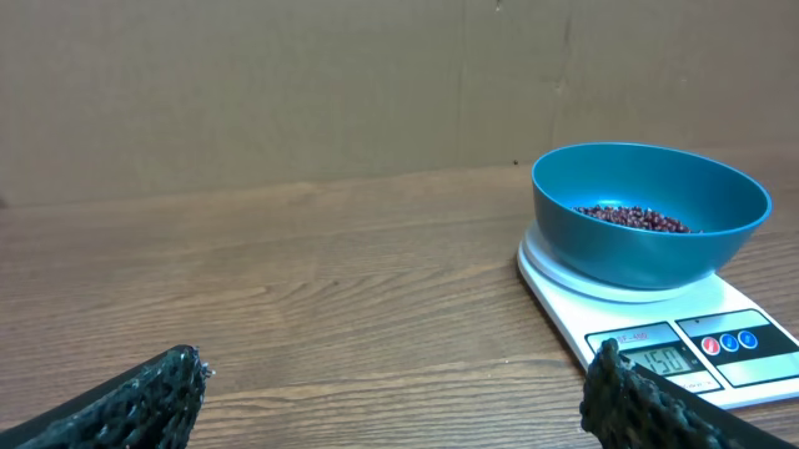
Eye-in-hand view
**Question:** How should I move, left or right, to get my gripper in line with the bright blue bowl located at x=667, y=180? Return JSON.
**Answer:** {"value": "right"}

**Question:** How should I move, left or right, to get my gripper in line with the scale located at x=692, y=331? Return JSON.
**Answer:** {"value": "right"}

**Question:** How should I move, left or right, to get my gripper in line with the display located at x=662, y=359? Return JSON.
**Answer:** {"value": "right"}

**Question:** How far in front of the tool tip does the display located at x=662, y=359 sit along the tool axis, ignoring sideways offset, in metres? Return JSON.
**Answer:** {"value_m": 0.139}

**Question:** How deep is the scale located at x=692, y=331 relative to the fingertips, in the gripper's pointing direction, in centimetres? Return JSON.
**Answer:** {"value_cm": 16.0}

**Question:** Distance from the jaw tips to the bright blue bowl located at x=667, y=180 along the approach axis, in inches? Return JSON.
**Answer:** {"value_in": 11.4}

